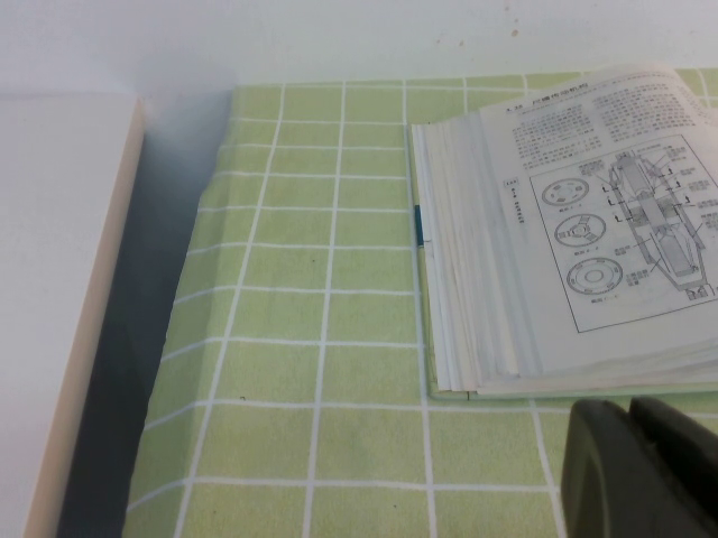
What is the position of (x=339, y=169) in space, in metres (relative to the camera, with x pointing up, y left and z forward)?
(0.078, 0.012, 0.491)

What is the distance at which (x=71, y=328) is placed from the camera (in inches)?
14.76

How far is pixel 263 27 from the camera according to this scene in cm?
54.5

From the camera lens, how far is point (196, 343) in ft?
1.190

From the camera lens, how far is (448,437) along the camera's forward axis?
1.010 ft

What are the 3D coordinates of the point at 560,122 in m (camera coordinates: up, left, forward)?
(0.108, -0.143, 0.475)

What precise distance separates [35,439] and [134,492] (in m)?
0.057

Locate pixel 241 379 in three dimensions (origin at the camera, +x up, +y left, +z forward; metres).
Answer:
(-0.051, 0.057, 0.338)

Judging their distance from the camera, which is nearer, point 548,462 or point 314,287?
point 548,462

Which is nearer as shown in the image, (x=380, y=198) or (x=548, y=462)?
(x=548, y=462)

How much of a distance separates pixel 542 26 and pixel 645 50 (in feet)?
0.313

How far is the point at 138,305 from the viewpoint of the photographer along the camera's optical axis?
29.29 inches

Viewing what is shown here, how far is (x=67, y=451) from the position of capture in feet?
1.098

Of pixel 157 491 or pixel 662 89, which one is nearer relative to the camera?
pixel 157 491

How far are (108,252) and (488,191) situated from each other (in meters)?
0.250

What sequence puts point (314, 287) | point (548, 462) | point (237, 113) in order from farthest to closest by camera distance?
1. point (237, 113)
2. point (314, 287)
3. point (548, 462)

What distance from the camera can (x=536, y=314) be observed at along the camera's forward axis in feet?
1.162

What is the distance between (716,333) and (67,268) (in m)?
0.356

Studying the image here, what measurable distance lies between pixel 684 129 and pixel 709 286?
0.442 ft

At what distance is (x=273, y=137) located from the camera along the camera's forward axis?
1.725ft

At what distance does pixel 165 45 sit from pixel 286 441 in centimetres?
37.8

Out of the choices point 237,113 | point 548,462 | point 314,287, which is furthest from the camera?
point 237,113

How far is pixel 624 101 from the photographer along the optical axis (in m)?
0.462
